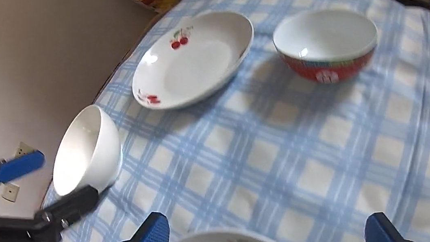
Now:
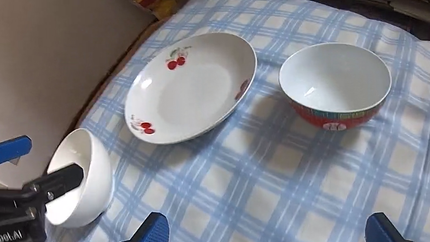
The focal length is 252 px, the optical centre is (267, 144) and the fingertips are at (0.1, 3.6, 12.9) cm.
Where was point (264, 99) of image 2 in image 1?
[263, 64]
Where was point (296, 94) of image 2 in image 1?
[288, 51]
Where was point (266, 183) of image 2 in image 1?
[266, 136]
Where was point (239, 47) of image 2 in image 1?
[237, 23]
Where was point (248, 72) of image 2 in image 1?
[246, 42]
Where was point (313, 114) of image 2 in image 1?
[305, 65]
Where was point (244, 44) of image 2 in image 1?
[243, 19]
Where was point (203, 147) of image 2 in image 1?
[206, 111]
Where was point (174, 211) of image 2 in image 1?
[179, 172]
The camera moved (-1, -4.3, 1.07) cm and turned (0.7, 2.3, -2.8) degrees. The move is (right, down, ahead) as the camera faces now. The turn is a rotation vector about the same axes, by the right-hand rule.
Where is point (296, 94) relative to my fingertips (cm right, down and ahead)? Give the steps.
Same point in image 1: (288, 51)
Lens distortion: too large to triangulate
Depth by eye ~ 26.6 cm
Right of the camera = (x - centre x) * depth / focal length = (296 - 267) * 26.6 / 252 = 3.1 cm
Down from the camera = (y - centre y) * depth / focal length = (94 - 144) * 26.6 / 252 = -5.3 cm
Offset = (right, down, depth) - fingertips = (3.1, -5.3, 26.6) - (0.1, 3.6, 12.9) = (3.0, -8.9, 13.7) cm
Between the fingers? no
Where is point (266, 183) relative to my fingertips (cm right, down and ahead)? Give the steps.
Same point in image 1: (266, 136)
Lens distortion: small
Corrected for the turn = (266, 136) rotated by (-0.7, -2.3, 2.8) degrees = (256, 139)
Parallax in y = 139 - 183 = -44 px
Pixels from centre = 139 - 144 = -5 px
Depth = (focal length * move down - pixels from centre * move ahead) / parallax = (252 * (-4.3) - (-5) * 1.07) / (-44) = (-1083.6 - (-5.35)) / (-44) = -1078.25 / (-44) = 24.5 cm
Right of the camera = (x - centre x) * depth / focal length = (266 - 267) * 24.5 / 252 = -0.1 cm
Down from the camera = (y - centre y) * depth / focal length = (183 - 144) * 24.5 / 252 = 3.8 cm
Offset = (right, down, depth) - fingertips = (-0.1, 3.8, 24.5) - (0.1, 3.6, 12.9) = (-0.2, 0.2, 11.6) cm
Between the fingers? no
